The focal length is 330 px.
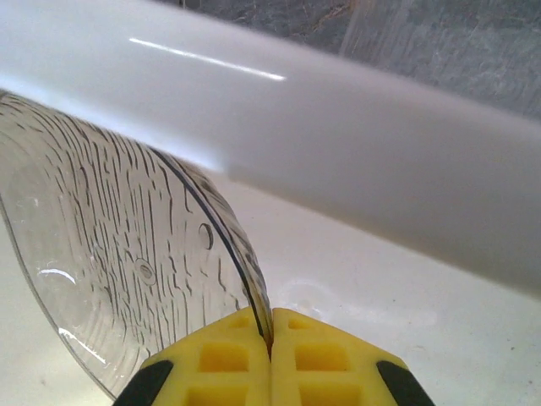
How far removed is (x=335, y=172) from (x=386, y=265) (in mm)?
64

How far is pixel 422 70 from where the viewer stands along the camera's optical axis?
0.183 meters

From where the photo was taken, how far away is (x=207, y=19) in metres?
0.208

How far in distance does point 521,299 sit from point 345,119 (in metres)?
0.144

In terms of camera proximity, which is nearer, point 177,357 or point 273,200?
point 177,357

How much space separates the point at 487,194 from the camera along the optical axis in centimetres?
18.3

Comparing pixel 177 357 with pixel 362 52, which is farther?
pixel 362 52

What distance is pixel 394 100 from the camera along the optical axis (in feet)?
0.619

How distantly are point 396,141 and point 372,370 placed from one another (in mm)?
156

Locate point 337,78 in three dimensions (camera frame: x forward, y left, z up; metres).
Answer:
(0.194, -0.038, 0.072)

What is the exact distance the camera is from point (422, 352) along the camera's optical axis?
205mm

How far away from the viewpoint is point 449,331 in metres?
0.199

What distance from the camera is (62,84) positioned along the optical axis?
0.795 ft

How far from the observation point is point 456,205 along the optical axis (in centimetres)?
18.8

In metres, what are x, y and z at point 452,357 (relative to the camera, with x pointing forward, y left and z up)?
(0.201, -0.110, -0.096)

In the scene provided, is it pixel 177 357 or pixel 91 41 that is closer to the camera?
pixel 177 357

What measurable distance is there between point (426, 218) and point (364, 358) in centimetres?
14.8
